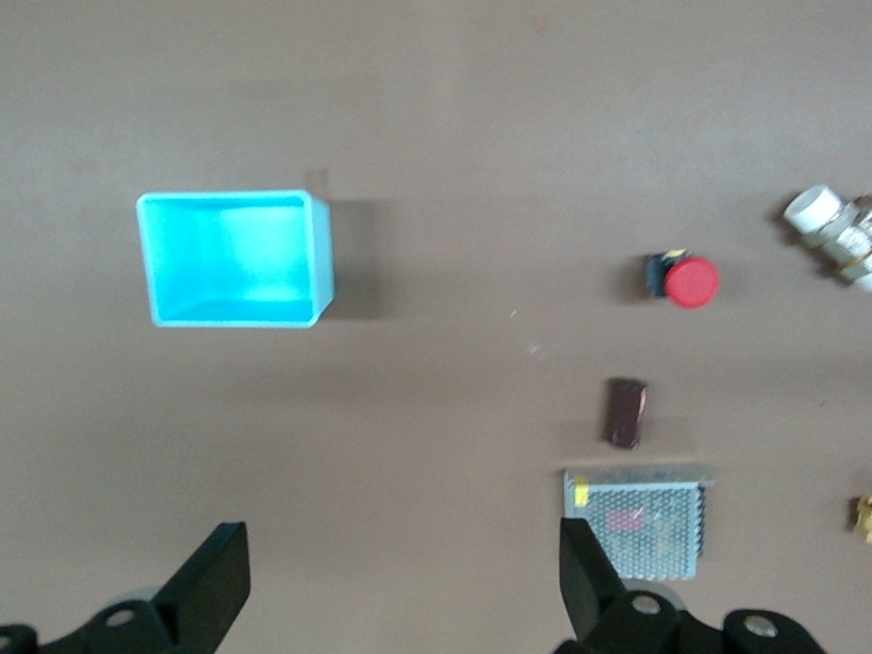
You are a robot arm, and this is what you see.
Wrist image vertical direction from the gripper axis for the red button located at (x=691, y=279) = up
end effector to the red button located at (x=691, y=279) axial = 24 cm
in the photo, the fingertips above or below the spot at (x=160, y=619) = above
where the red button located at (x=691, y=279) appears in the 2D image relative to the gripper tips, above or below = above
